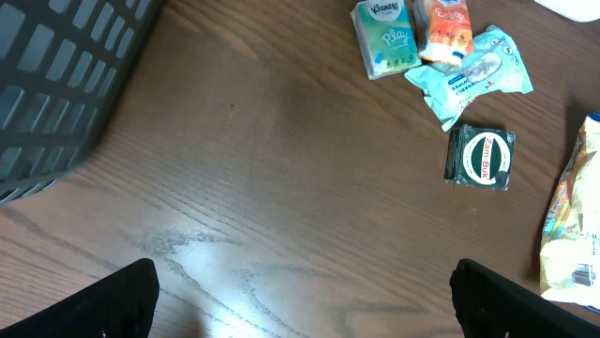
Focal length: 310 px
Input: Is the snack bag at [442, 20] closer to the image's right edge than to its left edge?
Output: Yes.
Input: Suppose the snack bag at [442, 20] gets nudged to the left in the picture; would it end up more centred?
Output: Yes.
